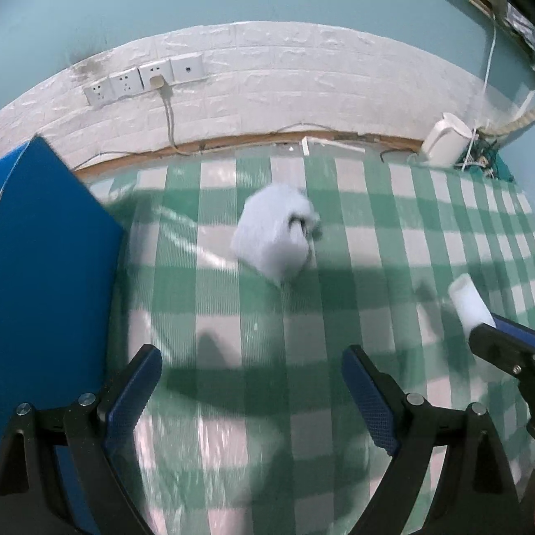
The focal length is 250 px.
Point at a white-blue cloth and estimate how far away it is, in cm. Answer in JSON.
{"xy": [277, 218], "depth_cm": 14.5}
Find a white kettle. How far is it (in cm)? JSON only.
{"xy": [436, 147], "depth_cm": 56.2}
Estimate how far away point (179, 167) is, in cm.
20.0
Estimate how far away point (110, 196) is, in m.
0.194
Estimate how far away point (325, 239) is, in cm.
19.5
